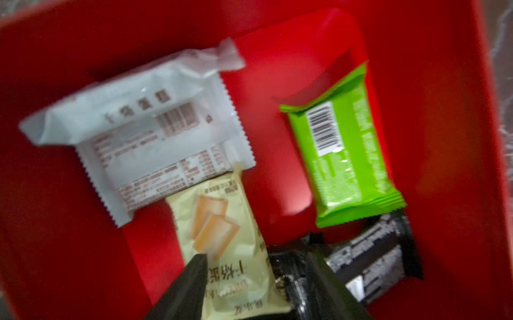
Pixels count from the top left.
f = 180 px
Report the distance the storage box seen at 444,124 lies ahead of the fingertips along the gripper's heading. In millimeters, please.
14mm
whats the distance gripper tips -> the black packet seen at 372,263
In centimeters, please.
7.0cm
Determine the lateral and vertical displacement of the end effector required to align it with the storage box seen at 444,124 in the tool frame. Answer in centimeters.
8.3cm right, then 6.5cm up
